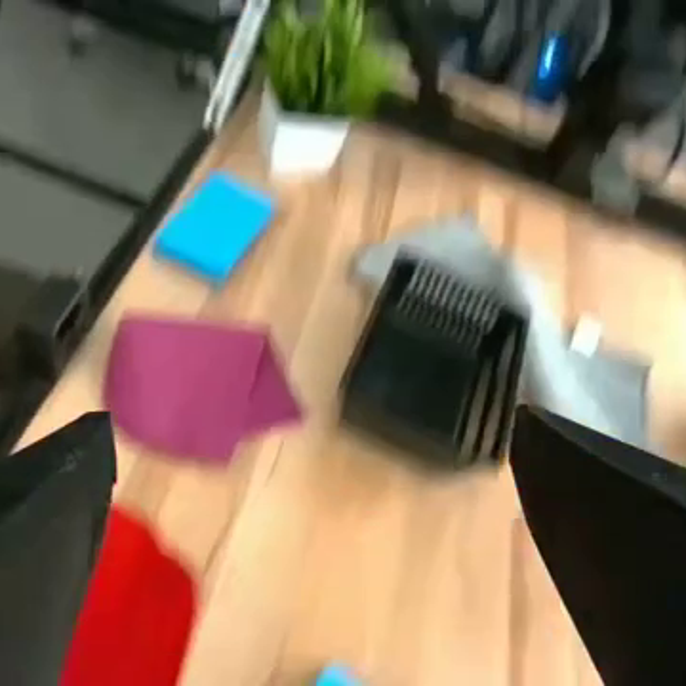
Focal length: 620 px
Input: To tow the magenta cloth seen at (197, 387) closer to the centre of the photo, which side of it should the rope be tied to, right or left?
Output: right
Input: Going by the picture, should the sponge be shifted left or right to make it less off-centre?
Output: right
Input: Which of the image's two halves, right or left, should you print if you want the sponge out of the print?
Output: right
